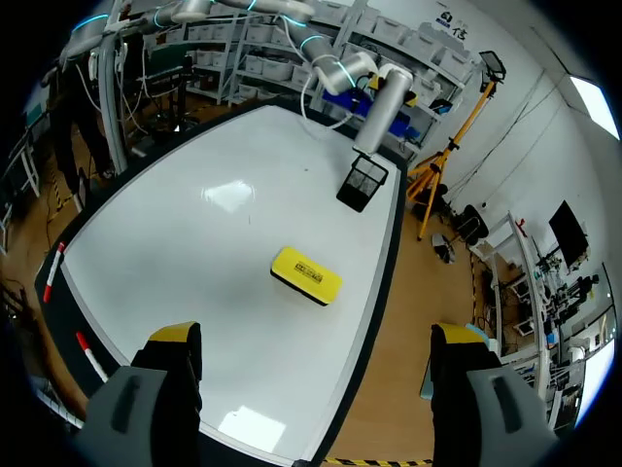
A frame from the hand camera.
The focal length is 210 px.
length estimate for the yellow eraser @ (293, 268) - 0.108 metres
